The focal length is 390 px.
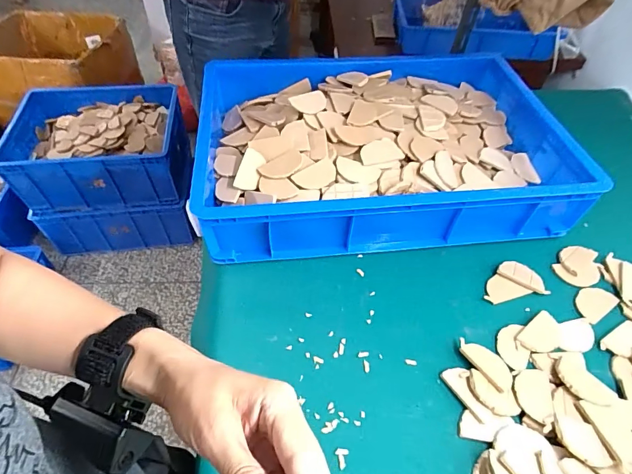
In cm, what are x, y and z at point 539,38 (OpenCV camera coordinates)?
(59.3, -52.6, 103.7)

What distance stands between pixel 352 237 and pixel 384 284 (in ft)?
0.291

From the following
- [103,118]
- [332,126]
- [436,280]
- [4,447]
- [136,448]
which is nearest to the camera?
[4,447]

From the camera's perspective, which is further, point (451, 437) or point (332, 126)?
point (332, 126)

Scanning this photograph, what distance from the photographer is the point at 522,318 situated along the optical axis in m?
0.555

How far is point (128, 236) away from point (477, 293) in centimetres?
130.4

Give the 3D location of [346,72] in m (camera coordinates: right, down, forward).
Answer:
(0.063, -0.333, 0.792)

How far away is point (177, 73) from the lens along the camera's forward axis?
1897 mm

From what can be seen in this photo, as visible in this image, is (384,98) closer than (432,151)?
No

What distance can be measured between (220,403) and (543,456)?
40.0 centimetres

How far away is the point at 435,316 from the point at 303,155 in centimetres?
31.2

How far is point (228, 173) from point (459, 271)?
387 millimetres

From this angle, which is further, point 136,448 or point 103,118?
point 103,118

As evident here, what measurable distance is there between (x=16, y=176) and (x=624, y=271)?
1.583m

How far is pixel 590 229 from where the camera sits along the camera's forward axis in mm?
694

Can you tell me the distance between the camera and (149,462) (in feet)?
1.267

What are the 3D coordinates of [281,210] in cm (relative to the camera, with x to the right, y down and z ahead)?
(-4.5, -3.5, 51.8)

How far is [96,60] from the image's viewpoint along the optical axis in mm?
1610

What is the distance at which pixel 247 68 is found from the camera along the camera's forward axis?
774 mm

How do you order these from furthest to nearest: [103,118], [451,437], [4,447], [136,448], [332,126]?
[103,118]
[332,126]
[451,437]
[136,448]
[4,447]

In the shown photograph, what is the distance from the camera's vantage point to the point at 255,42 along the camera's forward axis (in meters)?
0.962

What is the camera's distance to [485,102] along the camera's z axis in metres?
0.799

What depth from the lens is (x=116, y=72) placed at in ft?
5.309
